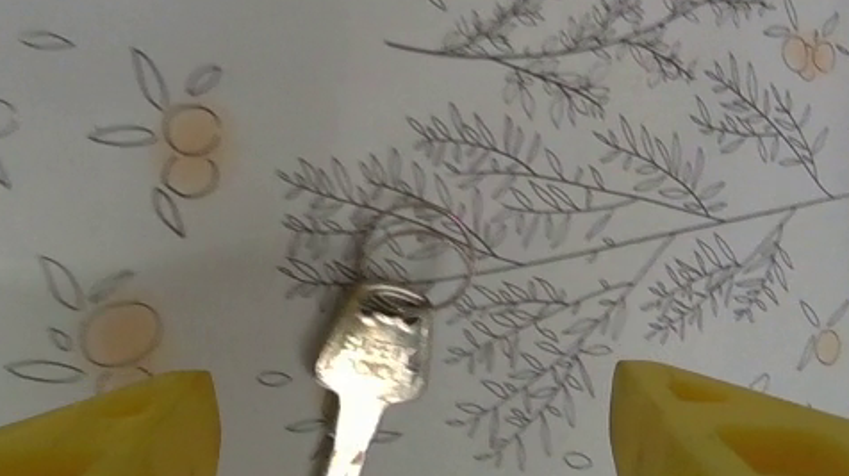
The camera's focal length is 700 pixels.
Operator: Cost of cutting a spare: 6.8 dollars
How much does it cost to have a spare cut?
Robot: 6.8 dollars
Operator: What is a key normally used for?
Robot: It is used to open and close a lock.
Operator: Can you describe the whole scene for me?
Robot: A metal key on a thin ring lies on a pale surface printed with leafy branches and round orange fruit or berries. Two yellow gripper fingers reach in from the bottom left and bottom right corners.
Operator: What lateral and vertical jog brings the TCP onto the line toward the silver key at pixel (364, 405) (inches)? Spell it out.
Robot: Zero inches to the left, one inch down
Operator: Tell me whether the jaws would still fall short of the silver key at pixel (364, 405) once pushed 1.7 inches along their axis. True or false?
Robot: False
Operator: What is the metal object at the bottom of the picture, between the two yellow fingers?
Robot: It is a key attached to a thin ring.
